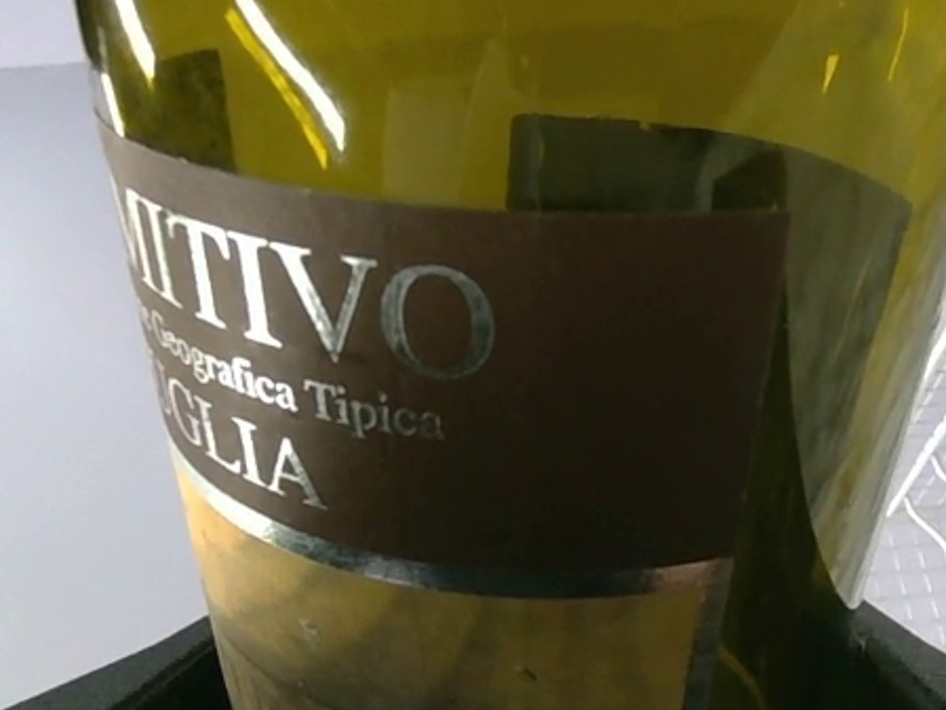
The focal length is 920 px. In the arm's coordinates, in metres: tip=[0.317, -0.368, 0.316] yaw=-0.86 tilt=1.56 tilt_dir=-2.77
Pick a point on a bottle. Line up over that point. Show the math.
Bottle: pixel (544, 205)
Where the gripper would land: right of the image
Gap right in the image ≈ -0.078 m
Gap up in the image ≈ 0.063 m
Image right, in the arm's axes = (cos(yaw), sin(yaw)) = (cos(-0.86), sin(-0.86)) = (0.652, -0.758)
Image up, in the arm's axes = (-sin(yaw), cos(yaw)) = (0.758, 0.652)
Move = gap right × image right + gap up × image up = -0.078 × (0.652, -0.758) + 0.063 × (0.758, 0.652) = (-0.003, 0.100) m
New position = tip + move = (0.317, -0.368) + (-0.003, 0.100) = (0.314, -0.268) m
Length of the move = √((-0.003)² + 0.100²) = 0.100 m
Lined up before the move (within 0.02 m)? 0.100 ≥ 0.02, so no
